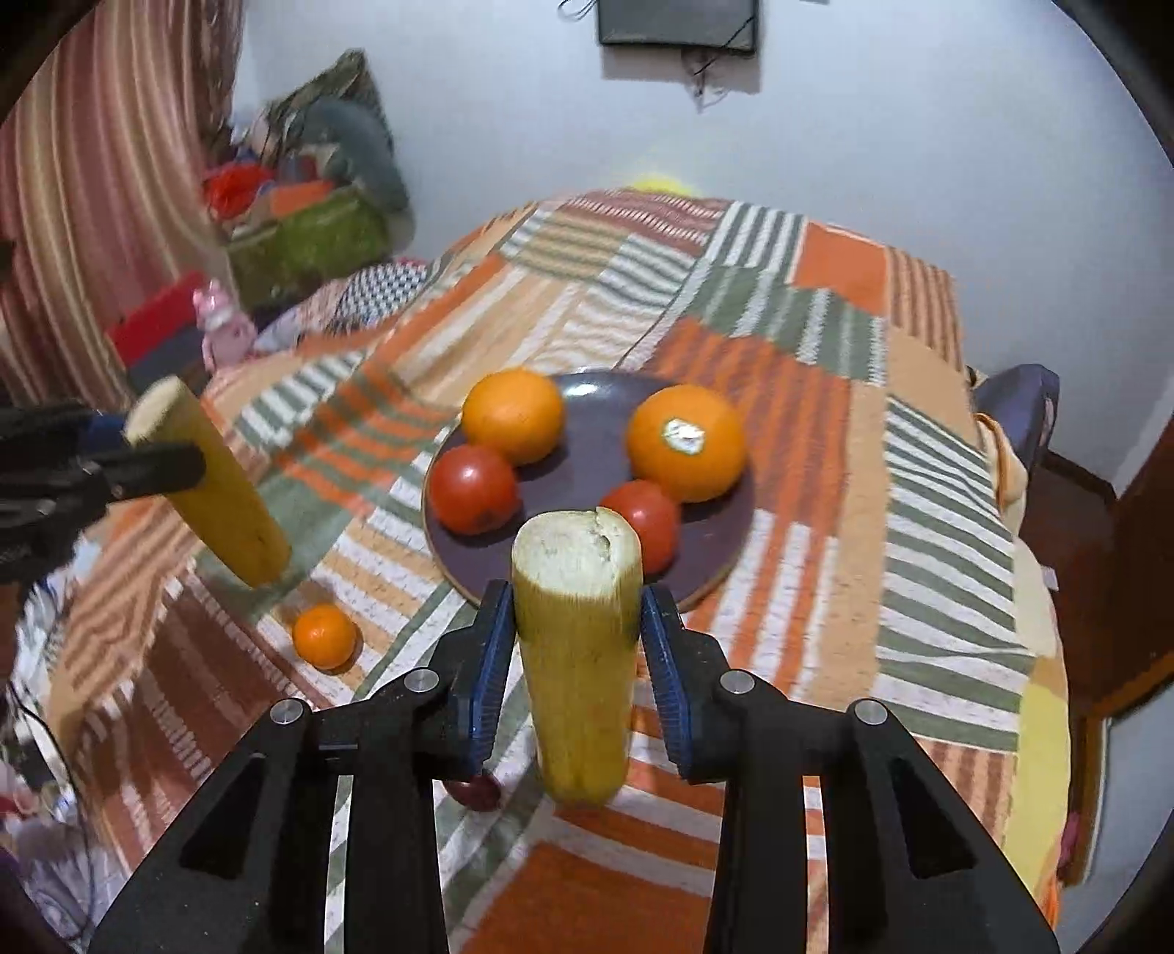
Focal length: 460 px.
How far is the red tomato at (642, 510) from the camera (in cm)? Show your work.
Actual size ≈ 4.2 cm
Edges: (625, 483), (673, 556)
Size in the image = √((673 − 625)² + (556 − 483)²) = 87 px
Depth = focal length × actual size ÷ size in the image = 460 × 4.2 ÷ 87 = 22.2 cm
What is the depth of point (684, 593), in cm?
20.7
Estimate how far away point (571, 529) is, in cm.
10.9
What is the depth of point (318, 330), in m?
0.815
